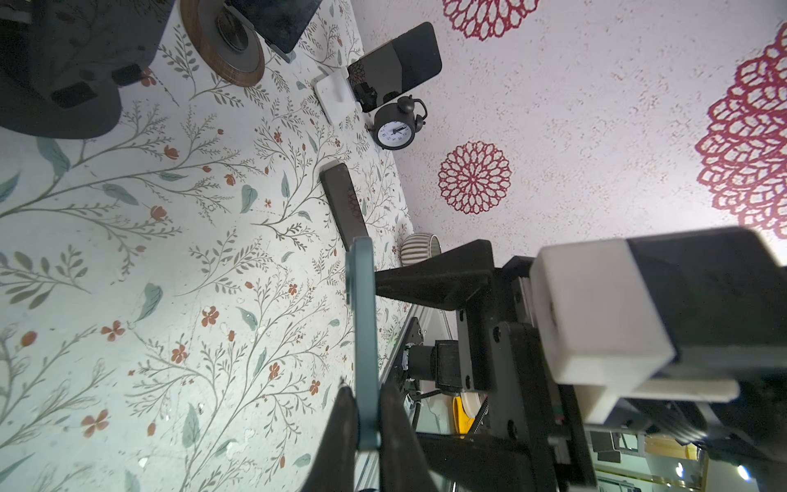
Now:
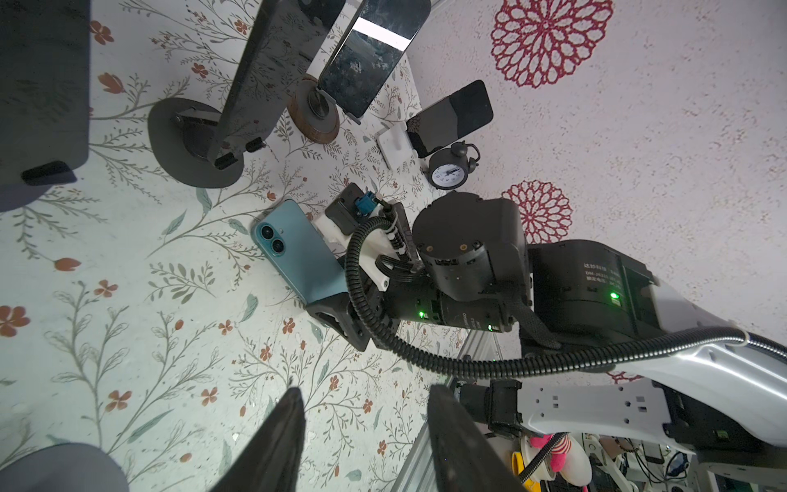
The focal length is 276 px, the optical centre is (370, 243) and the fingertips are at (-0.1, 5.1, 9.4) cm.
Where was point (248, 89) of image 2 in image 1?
out of view
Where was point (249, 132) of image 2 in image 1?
[105, 49]
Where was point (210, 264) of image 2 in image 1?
[77, 249]
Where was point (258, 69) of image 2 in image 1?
out of view
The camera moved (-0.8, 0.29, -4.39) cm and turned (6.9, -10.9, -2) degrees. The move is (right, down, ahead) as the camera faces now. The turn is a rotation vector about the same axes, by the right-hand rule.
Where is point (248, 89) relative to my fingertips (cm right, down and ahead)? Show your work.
Same point in image 1: out of view, so can't triangulate
Depth: about 17.6 cm
Right of the camera: about -7.8 cm
Down from the camera: about -9.2 cm
Offset = (right, down, depth) - fingertips = (-7.8, -9.2, 17.6) - (-0.1, 5.1, 9.4) = (-7.7, -14.3, 8.2) cm
If I closed now, would that point be between the fingertips? no
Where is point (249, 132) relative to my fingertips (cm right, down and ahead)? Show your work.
Same point in image 1: (105, 49)
Lens distortion: small
Corrected for the turn = (105, 49) rotated by (-6.9, 10.9, 2) degrees = (209, 110)
Parallax in x = 209 - 249 = -40 px
Pixels from centre = 209 - 370 = -161 px
Depth = (focal length * move right - pixels from centre * move ahead) / parallax = (276 * (-0.8) - (-161) * (-4.39)) / (-40) = (-220.8 - 706.79) / (-40) = -927.59 / (-40) = 23.2 cm
Right of the camera: about -10.1 cm
Down from the camera: about -8.8 cm
Offset = (right, down, depth) - fingertips = (-10.1, -8.8, 23.2) - (-0.1, 5.1, 9.4) = (-10.0, -13.9, 13.8) cm
If I closed now, would that point be between the fingertips? no
